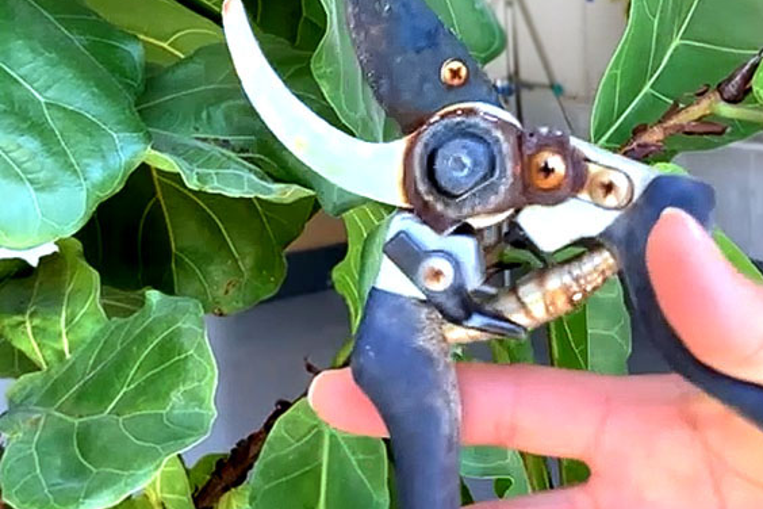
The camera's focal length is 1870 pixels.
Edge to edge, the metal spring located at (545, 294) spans 1 cm.
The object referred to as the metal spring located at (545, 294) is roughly 4 cm long.
